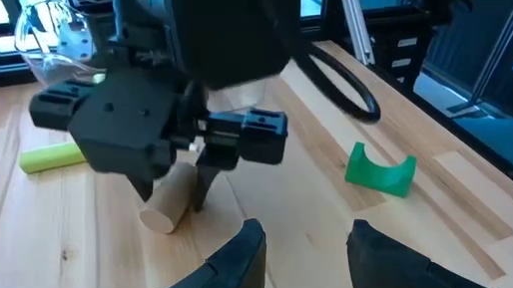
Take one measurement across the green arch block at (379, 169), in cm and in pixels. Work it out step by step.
Physical size ≈ 6.1 cm
Opposite edges: (347, 161), (413, 178)
Size in pixels = sqrt((413 - 347)^2 + (178 - 161)^2) = 68 px
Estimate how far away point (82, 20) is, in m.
0.478
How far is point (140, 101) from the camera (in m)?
0.183
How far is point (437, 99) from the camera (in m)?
2.092
